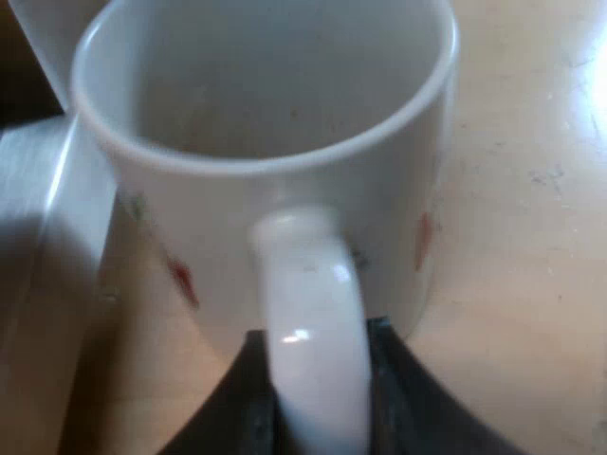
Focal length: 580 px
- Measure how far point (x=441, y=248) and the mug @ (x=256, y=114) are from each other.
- approx 8.0cm
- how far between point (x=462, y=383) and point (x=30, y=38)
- I get 16.0cm.
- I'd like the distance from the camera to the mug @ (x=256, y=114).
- Looks like 17.5cm.
